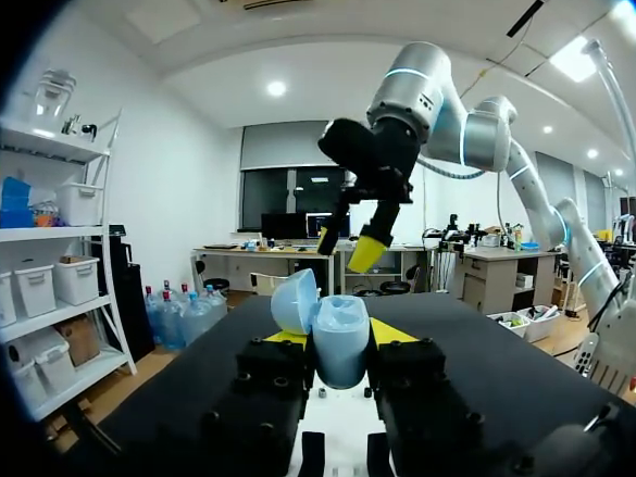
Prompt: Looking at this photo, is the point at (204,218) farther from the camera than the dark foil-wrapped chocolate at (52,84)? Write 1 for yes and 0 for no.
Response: I can't see the dark foil-wrapped chocolate here.

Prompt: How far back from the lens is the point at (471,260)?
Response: Its depth is about 169cm.

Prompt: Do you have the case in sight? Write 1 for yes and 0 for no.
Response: 1

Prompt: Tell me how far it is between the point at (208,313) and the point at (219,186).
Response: approx 205cm

